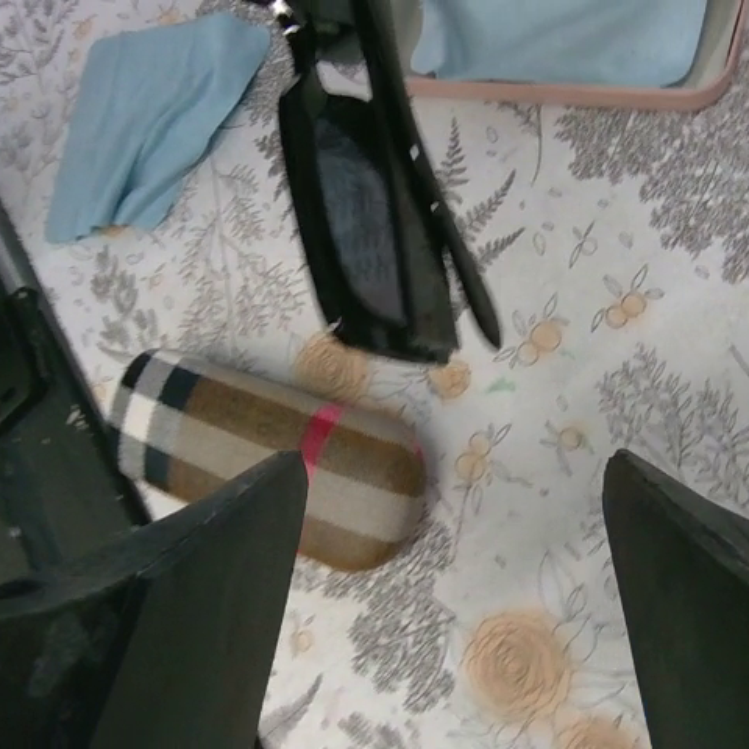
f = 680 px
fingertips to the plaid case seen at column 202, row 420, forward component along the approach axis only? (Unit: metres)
around 0.083 m
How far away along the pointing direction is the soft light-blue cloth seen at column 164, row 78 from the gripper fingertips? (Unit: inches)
around 11.6 in
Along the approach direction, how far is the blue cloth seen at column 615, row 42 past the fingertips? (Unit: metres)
around 0.209 m
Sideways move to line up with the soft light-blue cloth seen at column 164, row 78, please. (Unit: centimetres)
left: 16.5 cm
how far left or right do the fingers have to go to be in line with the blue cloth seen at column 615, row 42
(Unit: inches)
right: 2.7 in
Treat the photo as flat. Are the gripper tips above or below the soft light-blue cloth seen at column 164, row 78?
below
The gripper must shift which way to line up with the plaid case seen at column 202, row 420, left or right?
left
